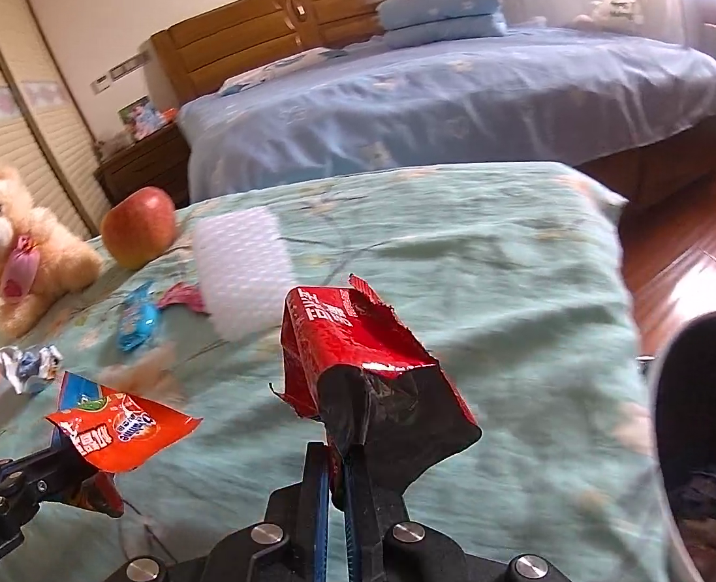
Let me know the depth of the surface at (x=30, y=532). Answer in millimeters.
approx. 158 mm
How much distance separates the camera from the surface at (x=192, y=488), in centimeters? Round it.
approx. 17 cm
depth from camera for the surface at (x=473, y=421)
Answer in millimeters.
approx. 108 mm
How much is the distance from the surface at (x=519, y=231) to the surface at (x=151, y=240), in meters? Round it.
approx. 0.35 m
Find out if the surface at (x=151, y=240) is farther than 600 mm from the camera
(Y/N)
N
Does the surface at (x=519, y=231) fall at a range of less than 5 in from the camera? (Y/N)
N
